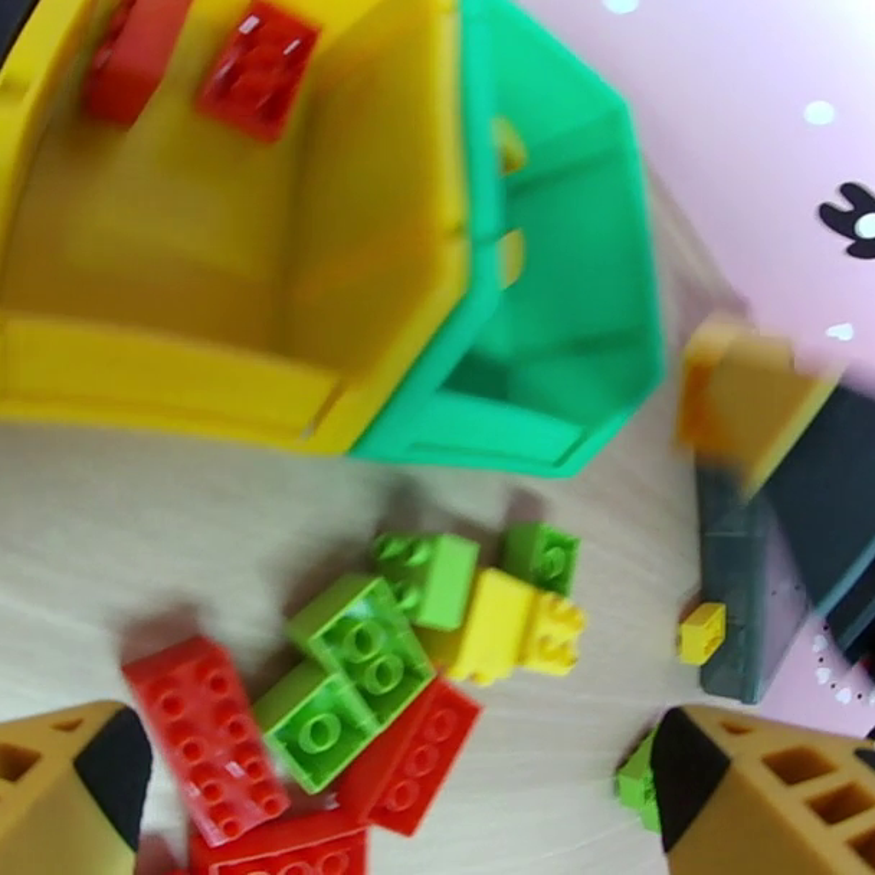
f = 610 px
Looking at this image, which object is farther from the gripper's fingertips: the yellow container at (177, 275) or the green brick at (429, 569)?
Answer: The yellow container
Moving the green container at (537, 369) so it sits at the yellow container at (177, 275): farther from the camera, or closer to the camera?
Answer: Closer
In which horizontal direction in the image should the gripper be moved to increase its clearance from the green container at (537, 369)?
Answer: Left
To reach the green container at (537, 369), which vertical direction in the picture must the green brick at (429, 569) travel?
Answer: Up
